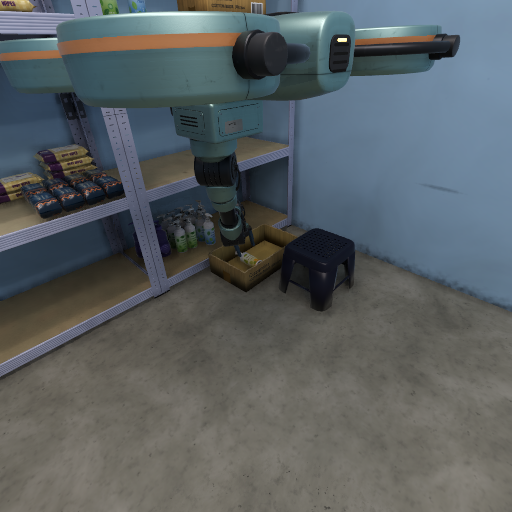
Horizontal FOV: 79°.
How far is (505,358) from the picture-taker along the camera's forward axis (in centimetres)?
104.7

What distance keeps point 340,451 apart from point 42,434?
2.767 ft

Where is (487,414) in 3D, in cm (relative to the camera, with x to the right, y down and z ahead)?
(66.8, 45.7, 89.1)

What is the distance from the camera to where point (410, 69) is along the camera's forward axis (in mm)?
565

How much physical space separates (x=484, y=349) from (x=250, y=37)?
1253 mm

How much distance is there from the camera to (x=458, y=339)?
1.122 m

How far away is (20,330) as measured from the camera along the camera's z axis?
1157mm

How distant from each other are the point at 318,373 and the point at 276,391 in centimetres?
15.6

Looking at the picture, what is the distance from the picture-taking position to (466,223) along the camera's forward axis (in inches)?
47.80

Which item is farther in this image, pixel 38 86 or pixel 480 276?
pixel 480 276

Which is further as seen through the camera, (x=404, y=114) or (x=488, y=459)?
(x=404, y=114)

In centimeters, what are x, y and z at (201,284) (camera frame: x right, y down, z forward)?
(-25.6, 13.4, 145.0)

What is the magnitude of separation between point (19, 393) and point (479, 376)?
149.0 cm

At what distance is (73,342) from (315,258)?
983mm

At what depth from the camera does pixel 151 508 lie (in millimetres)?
734

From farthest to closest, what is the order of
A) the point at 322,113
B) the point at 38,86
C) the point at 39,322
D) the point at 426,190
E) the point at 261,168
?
1. the point at 261,168
2. the point at 322,113
3. the point at 426,190
4. the point at 39,322
5. the point at 38,86

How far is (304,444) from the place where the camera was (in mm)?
841

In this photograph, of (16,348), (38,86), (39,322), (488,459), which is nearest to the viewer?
(38,86)

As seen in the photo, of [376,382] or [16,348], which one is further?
[16,348]

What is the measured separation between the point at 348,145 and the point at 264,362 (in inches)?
40.82

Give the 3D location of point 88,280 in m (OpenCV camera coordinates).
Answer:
(-0.763, 0.112, 1.406)

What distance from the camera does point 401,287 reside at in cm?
137.8

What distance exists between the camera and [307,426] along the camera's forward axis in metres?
0.881
